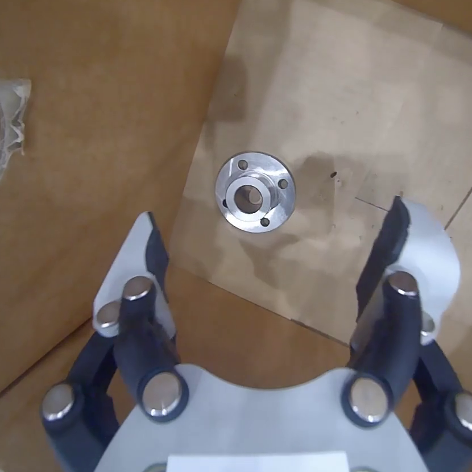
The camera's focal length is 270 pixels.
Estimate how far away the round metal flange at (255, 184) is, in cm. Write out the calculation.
Physical size ≈ 5.4 cm
Edges: (255, 152), (255, 232)
Apparent size = 232 − 152 = 80 px
Distance from the camera = focal length × physical size ÷ apparent size = 270 × 5.4 ÷ 80 = 18.2 cm
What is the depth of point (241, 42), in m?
0.17
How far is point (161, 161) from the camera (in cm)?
15.6
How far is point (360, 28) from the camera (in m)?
0.15
